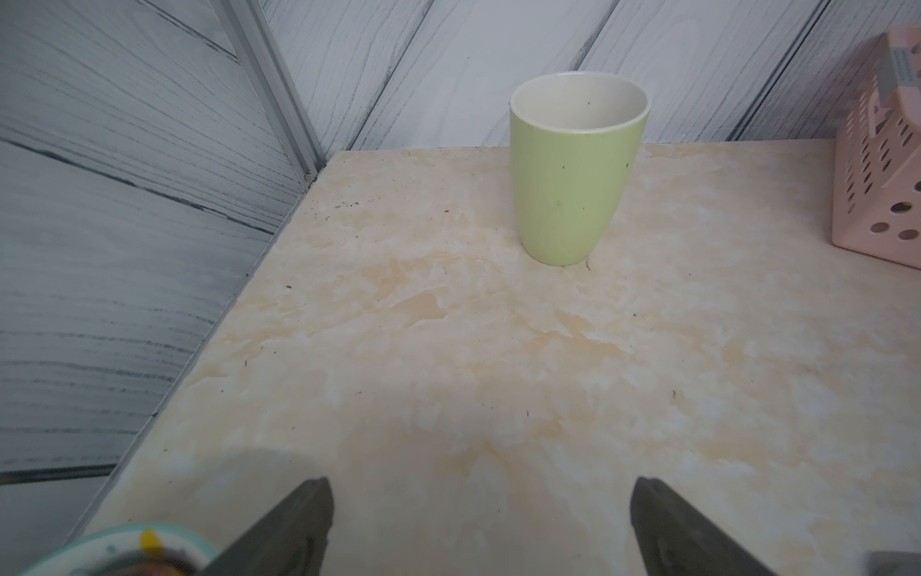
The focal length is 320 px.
Operator: Does the robot need to move its hand up or down, as its camera sees things, to point at the green mug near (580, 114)? Reply in plain English.
Robot: Move up in the image.
Operator: Estimate how much forward motion is left before the fingertips come level with the green mug. In inches, please. Reply in plain English.
Robot: About 7.1 inches, forward only.
Operator: How far left/right must the TCP travel to sit in line with the green mug, in inches? Reply in plain English.
Robot: 2.9 inches to the right, approximately.
